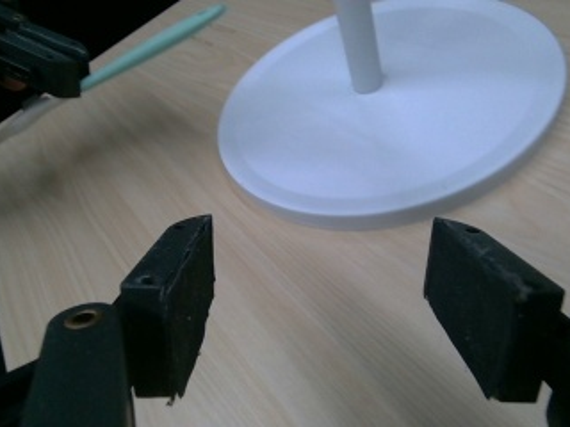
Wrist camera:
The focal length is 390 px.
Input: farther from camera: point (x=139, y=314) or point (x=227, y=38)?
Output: It's point (x=227, y=38).
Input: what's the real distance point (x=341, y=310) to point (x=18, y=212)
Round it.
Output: Around 28 cm.
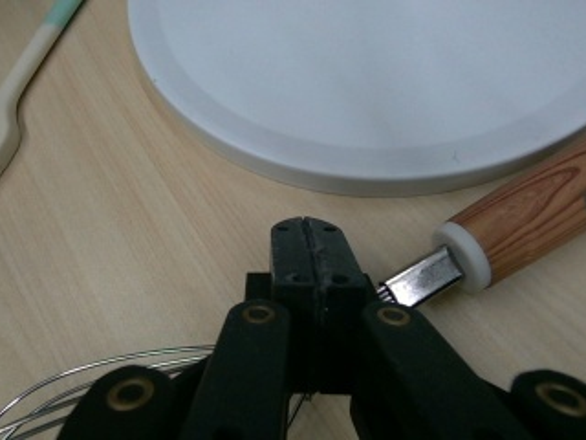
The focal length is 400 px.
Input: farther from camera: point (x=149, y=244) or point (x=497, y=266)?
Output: It's point (x=149, y=244).
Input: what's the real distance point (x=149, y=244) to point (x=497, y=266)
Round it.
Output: Around 11 cm.
